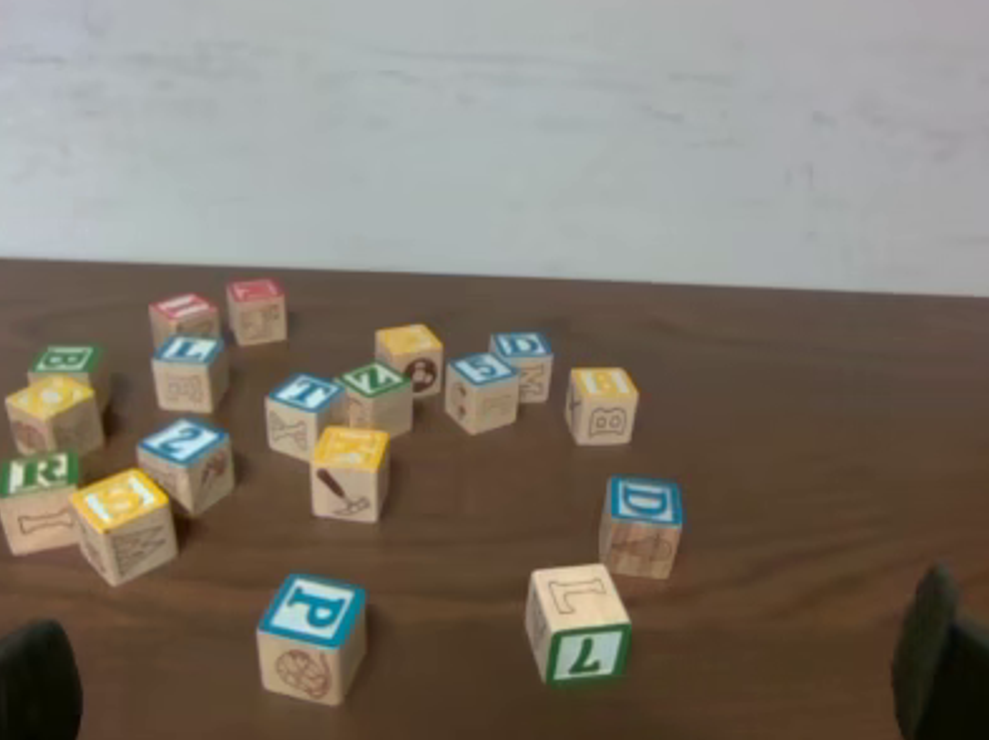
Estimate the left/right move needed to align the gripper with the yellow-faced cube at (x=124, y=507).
Probably 14.2 cm to the left.
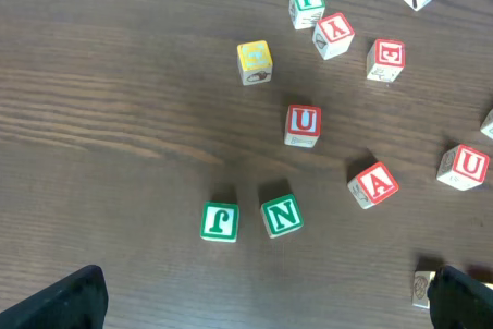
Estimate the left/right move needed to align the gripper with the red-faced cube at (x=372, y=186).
Probably 9.7 cm to the right.
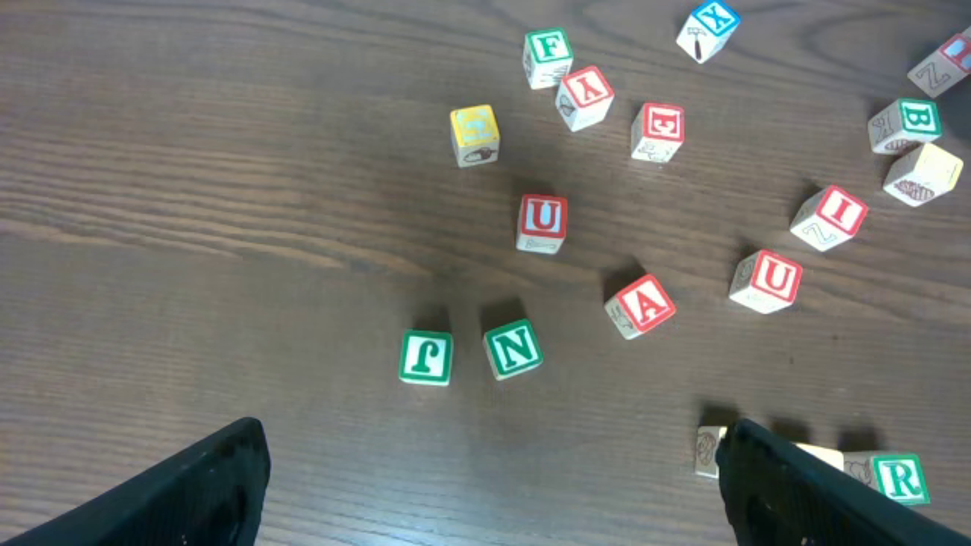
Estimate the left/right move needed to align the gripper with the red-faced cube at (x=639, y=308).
Probably 9.7 cm to the right.
